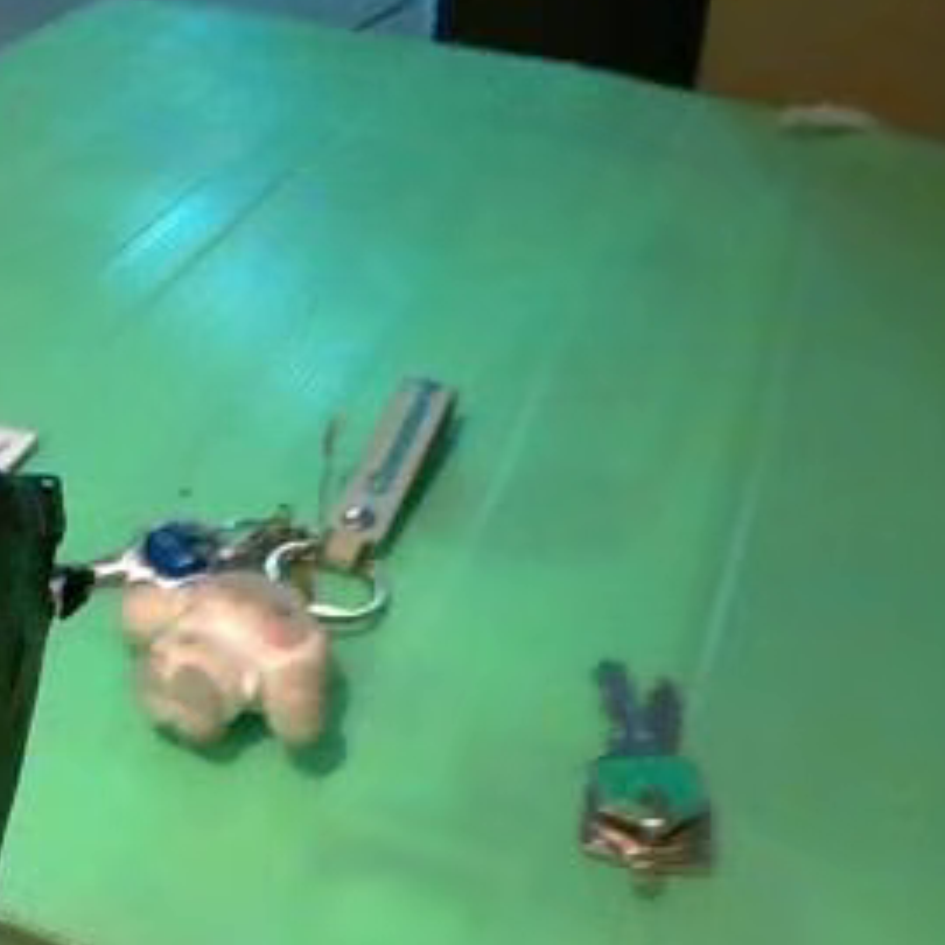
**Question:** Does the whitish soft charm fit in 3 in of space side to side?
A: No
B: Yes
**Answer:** B

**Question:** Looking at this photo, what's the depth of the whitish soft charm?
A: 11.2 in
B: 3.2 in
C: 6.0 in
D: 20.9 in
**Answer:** A

